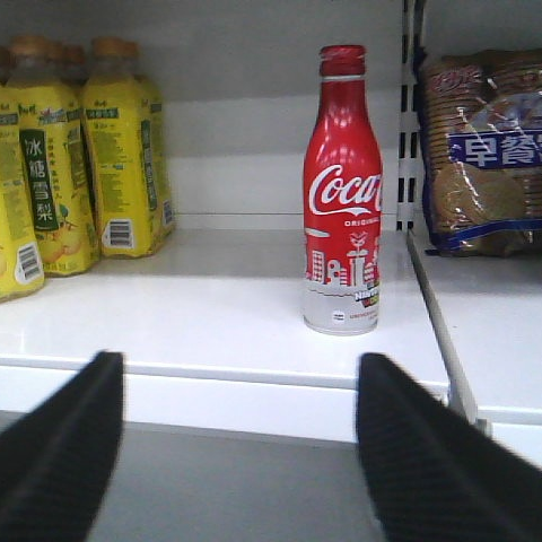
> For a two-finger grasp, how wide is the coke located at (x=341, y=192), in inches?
2.0 inches
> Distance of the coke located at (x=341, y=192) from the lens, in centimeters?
35.0 centimeters
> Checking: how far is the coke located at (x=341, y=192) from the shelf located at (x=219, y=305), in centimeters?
13.3 centimeters
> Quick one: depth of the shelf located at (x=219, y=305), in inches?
16.6 inches
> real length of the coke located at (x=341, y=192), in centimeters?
18.1 centimeters
